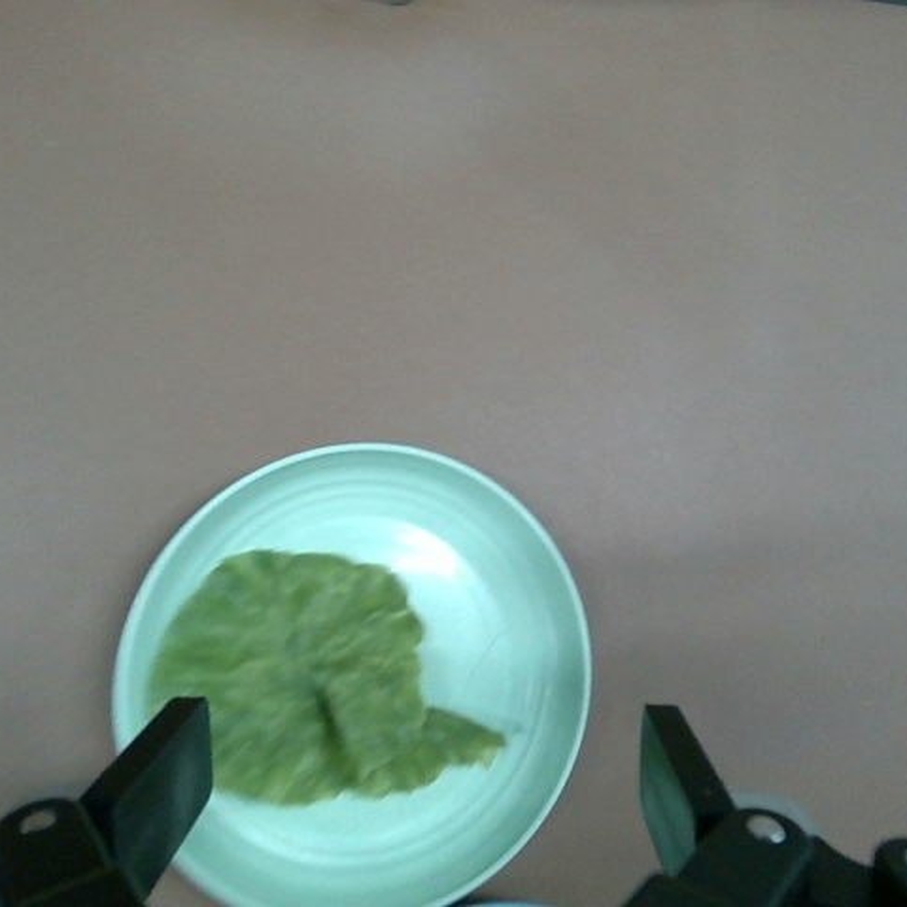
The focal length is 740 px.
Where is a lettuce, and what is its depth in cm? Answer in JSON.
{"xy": [308, 681], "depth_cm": 30.7}
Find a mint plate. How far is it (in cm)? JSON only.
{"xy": [522, 567], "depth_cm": 33.3}
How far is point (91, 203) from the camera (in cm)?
32.9
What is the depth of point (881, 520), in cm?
41.8
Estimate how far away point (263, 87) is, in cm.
35.4
